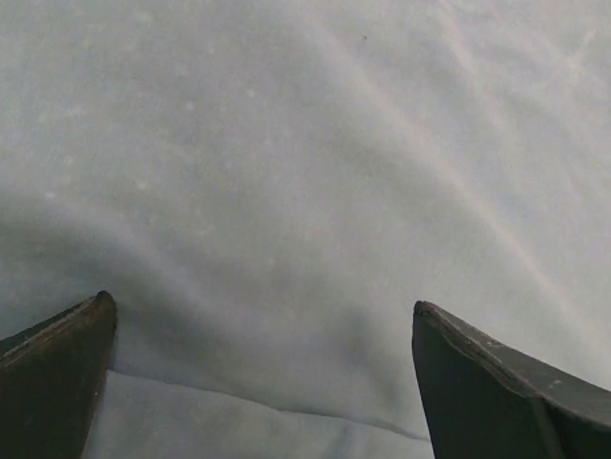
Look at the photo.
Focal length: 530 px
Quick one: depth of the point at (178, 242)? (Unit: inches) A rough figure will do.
6
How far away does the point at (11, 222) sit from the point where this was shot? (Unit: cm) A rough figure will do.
14
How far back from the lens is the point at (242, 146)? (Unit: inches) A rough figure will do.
7
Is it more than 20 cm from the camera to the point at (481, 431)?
No
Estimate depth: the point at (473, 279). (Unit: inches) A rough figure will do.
9
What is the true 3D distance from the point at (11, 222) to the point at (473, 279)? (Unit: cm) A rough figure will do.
17
